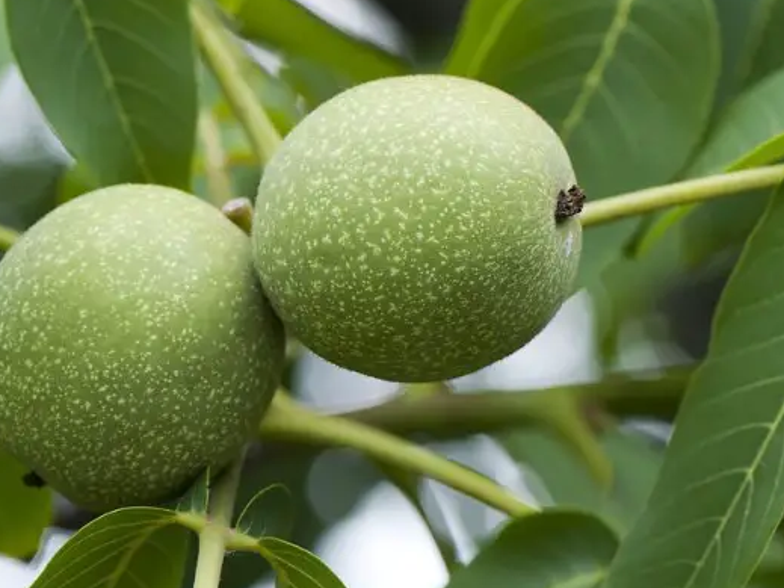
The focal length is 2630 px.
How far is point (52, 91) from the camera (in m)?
0.38
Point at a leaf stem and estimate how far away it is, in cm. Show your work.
Position in the image: (384, 451)
Endpoints: (269, 411), (535, 510)
Span in pixels = √((535 − 269)² + (510 − 411)²) = 284 px
Actual span ≈ 4.2 cm
Distance = focal length × actual span ÷ span in pixels = 2630 × 4.2 ÷ 284 = 38.9 cm
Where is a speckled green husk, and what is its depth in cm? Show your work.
Position in the image: (126, 346)
Endpoints: (47, 482), (206, 203)
Span in pixels = √((206 − 47)² + (482 − 203)²) = 321 px
Actual span ≈ 4.2 cm
Distance = focal length × actual span ÷ span in pixels = 2630 × 4.2 ÷ 321 = 34.4 cm
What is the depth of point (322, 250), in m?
0.34
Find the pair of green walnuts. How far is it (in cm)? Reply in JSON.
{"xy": [316, 265], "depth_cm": 34.1}
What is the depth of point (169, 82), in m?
0.39
